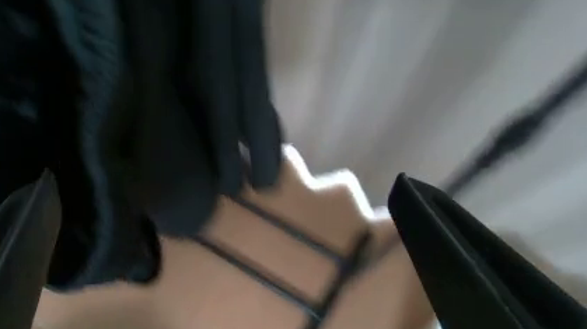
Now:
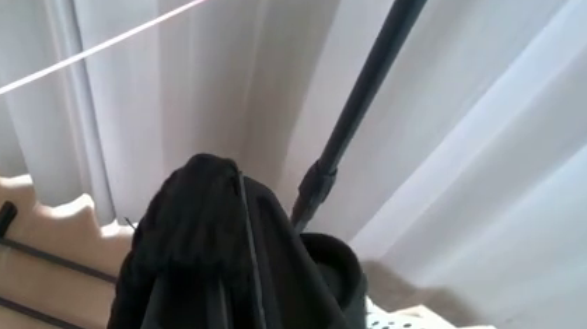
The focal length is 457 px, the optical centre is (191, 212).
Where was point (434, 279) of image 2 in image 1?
[583, 269]
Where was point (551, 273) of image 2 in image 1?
out of view
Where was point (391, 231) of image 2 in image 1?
[549, 208]
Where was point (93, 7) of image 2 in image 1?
out of view
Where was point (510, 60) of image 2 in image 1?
out of view
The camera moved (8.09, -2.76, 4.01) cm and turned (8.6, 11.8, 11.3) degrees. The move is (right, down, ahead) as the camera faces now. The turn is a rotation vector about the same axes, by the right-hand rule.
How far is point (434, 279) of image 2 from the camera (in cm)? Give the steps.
Same point in image 1: (583, 269)
Lens distortion: too large to triangulate
Estimated depth ~ 107.9 cm
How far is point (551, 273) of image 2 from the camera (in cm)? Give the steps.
Same point in image 1: out of view, so can't triangulate
Estimated depth ~ 92.3 cm
